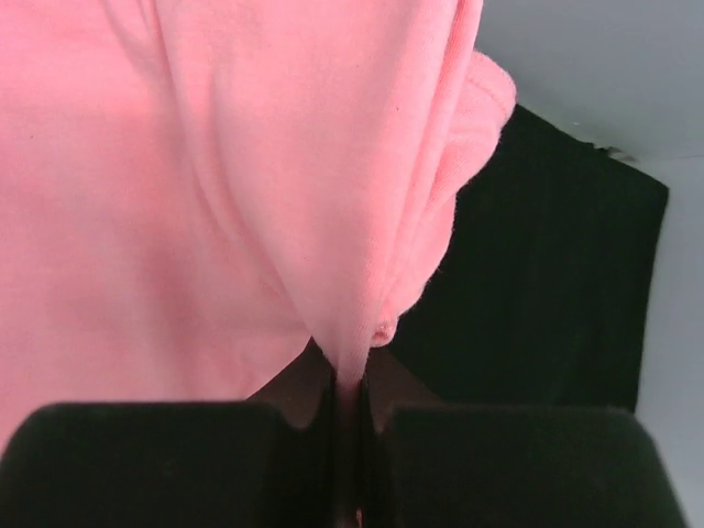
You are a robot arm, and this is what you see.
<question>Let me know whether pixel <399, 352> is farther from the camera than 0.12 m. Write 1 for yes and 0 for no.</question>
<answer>1</answer>
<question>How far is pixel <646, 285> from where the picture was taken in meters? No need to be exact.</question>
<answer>0.34</answer>
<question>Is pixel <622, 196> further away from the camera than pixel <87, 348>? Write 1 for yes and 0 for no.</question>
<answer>1</answer>
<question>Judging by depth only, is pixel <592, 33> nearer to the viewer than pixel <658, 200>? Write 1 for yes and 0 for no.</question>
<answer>1</answer>
